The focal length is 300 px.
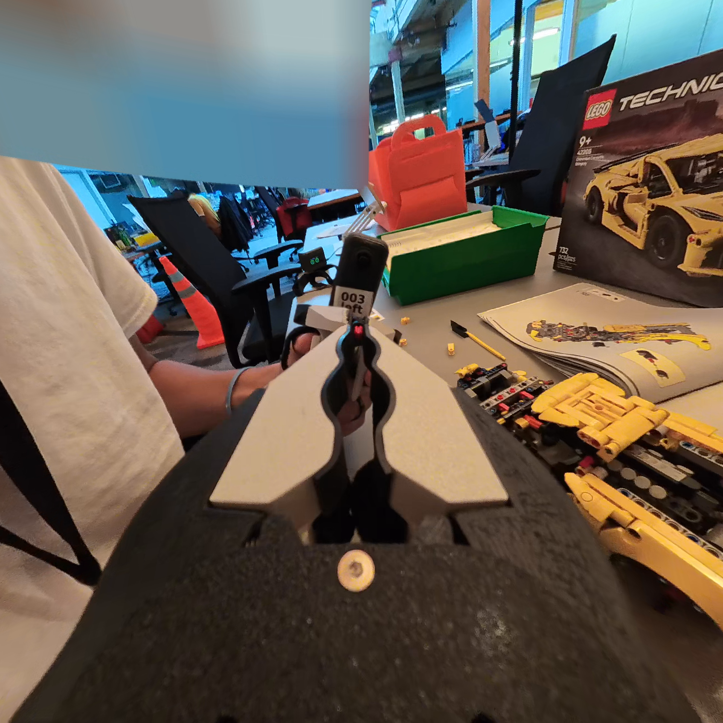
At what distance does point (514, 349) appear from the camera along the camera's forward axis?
1.333 ft

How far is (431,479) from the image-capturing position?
6.8 cm

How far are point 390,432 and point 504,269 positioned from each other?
0.588 m

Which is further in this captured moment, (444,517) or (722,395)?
(722,395)

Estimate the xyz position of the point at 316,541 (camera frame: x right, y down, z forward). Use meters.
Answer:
(-0.035, 0.138, 0.232)

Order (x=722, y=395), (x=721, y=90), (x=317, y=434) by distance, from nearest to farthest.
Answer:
(x=317, y=434) < (x=722, y=395) < (x=721, y=90)

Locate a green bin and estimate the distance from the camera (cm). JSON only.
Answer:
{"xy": [461, 254], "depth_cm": 54.2}

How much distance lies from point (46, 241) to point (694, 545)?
0.430 metres

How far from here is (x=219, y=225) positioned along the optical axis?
4138mm

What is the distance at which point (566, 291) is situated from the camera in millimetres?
502

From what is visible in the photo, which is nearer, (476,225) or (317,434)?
(317,434)

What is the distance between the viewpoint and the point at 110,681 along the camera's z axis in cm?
3.9

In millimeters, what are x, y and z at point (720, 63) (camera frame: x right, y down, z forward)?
(373, -310, 315)

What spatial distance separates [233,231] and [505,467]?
476.5cm

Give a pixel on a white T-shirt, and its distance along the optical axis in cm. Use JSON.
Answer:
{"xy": [58, 313], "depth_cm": 20.1}

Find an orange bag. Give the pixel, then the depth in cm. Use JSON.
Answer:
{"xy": [418, 172], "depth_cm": 97.3}

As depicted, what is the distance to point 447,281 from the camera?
1.876 ft

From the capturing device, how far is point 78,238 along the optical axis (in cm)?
25.1

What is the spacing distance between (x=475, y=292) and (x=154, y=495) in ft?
1.961

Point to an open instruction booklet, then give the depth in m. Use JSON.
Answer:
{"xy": [610, 344], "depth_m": 0.329}

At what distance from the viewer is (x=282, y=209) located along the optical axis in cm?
297.2

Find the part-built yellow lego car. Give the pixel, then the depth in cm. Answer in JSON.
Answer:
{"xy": [610, 442], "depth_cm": 19.6}
